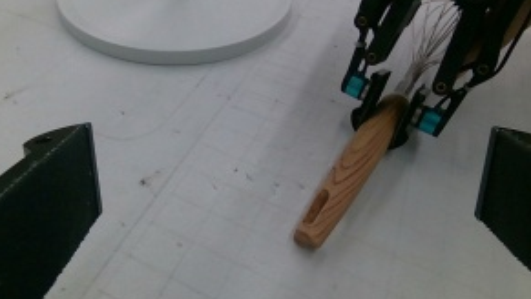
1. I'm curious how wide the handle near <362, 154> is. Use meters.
0.02 meters
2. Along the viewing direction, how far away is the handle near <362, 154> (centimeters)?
22 centimeters
